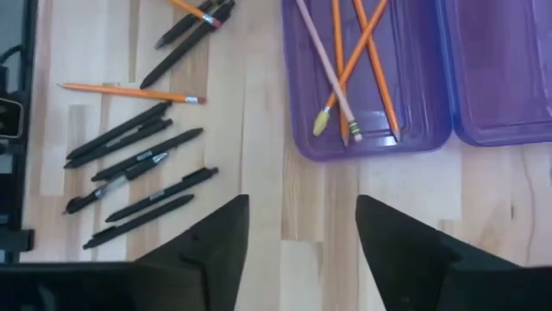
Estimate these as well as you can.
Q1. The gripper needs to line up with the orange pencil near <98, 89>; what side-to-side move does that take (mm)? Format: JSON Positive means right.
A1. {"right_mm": -223}

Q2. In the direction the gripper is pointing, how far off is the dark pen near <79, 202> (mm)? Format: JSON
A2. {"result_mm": 187}

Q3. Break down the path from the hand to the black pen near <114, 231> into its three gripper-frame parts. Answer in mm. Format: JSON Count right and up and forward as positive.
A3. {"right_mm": -195, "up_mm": -134, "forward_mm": 169}

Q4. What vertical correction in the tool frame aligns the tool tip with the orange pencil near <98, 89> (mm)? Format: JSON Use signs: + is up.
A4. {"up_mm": 15}

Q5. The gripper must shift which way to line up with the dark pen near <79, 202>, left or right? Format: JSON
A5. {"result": "left"}

